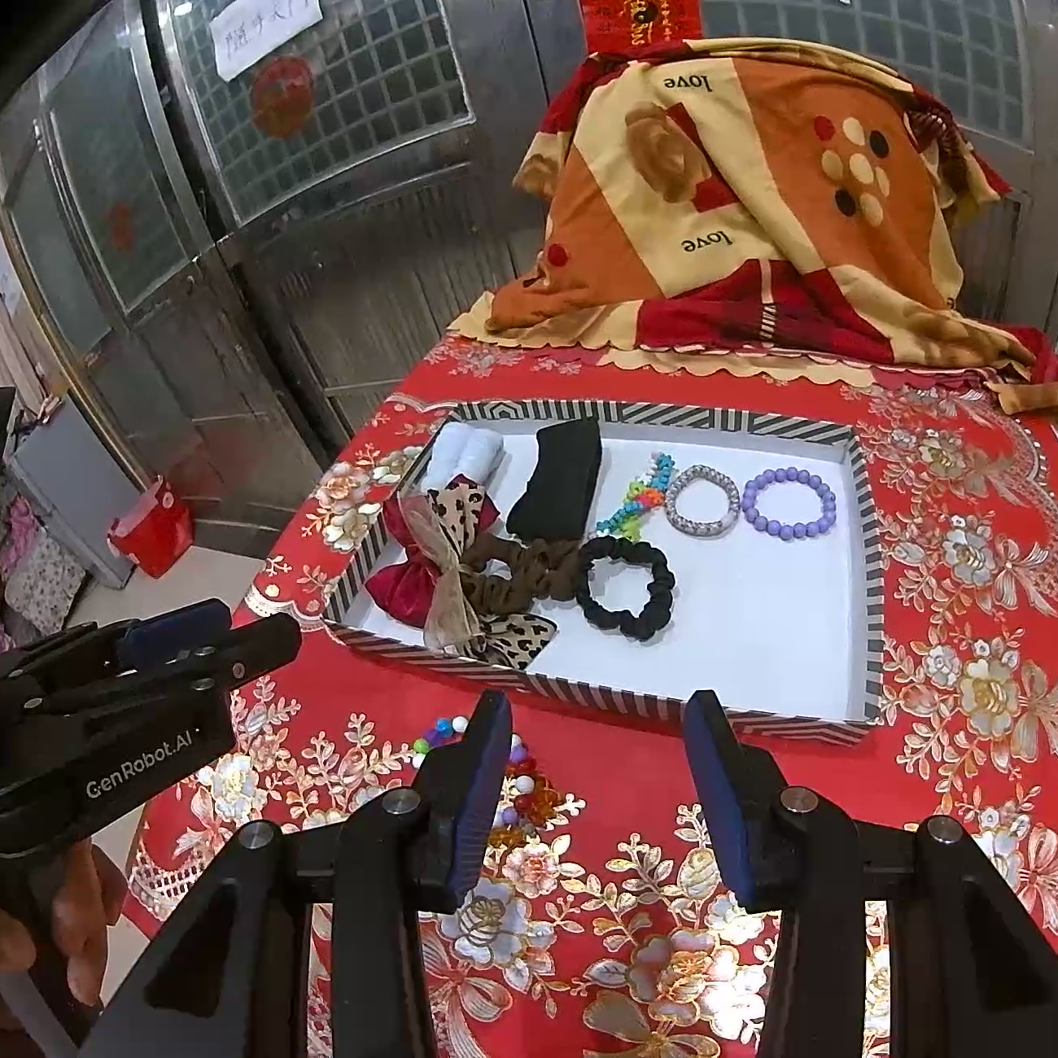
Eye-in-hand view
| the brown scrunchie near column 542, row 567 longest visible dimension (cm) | 7.0 |
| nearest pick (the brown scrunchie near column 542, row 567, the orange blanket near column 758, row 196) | brown scrunchie |
